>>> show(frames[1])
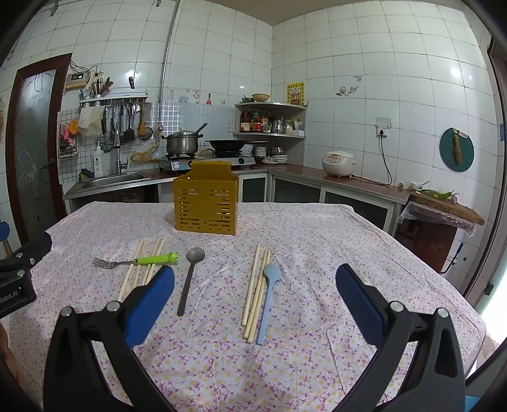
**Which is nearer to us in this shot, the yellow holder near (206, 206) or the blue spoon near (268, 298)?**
the blue spoon

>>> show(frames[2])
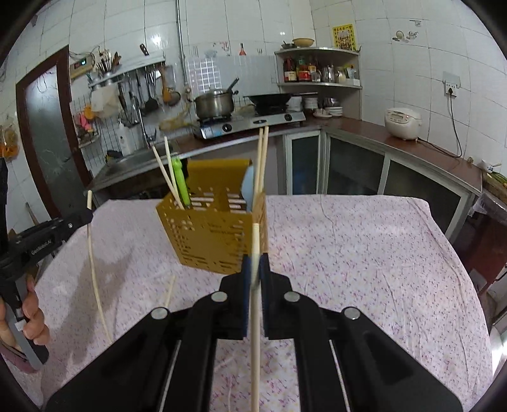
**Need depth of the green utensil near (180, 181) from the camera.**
31.0 centimetres

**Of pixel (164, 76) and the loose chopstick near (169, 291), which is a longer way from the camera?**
pixel (164, 76)

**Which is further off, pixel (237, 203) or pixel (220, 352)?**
pixel (237, 203)

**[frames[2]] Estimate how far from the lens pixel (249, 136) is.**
104.1 centimetres

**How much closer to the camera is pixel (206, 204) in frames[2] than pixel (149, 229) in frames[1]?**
11.3 centimetres

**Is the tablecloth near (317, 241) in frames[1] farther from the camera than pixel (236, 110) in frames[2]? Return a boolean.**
false

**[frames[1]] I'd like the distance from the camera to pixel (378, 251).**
39.4 centimetres

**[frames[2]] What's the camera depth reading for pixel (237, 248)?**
26.8 centimetres

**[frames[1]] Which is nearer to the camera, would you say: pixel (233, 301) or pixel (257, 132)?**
pixel (233, 301)

